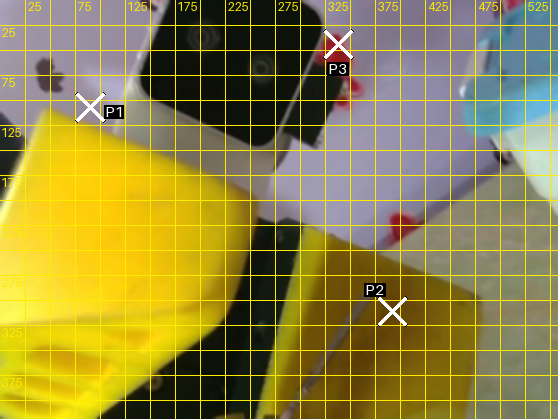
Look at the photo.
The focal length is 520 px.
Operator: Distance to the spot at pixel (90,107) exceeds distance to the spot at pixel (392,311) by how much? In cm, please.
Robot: 56.1
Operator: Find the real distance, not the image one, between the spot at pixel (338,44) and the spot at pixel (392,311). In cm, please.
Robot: 64.2
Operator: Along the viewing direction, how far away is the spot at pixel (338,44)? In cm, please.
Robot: 67.8
